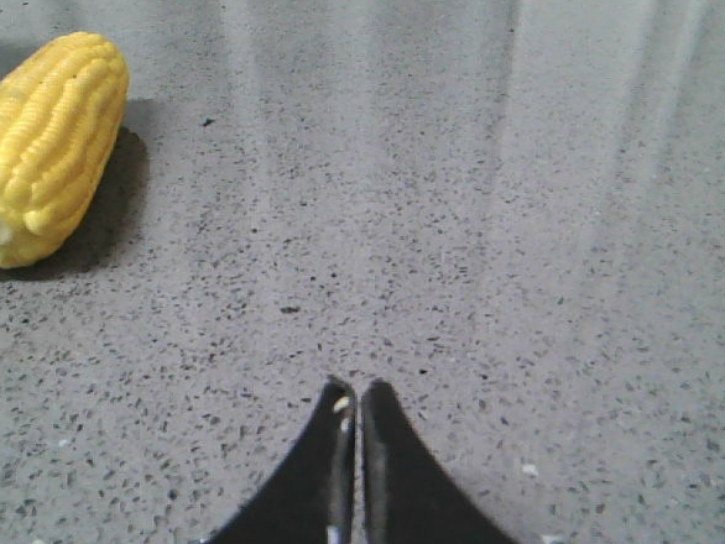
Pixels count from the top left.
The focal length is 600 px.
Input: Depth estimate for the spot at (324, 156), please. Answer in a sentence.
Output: The depth is 0.29 m.
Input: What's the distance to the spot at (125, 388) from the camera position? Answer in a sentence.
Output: It's 0.18 m away.
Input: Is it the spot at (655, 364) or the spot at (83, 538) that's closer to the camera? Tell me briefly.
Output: The spot at (83, 538), I think.
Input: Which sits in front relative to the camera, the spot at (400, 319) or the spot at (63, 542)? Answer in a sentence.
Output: That would be the spot at (63, 542).
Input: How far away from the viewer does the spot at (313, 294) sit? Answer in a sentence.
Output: The spot at (313, 294) sits about 0.21 m away.
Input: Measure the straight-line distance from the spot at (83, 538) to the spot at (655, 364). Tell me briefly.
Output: About 0.16 m.
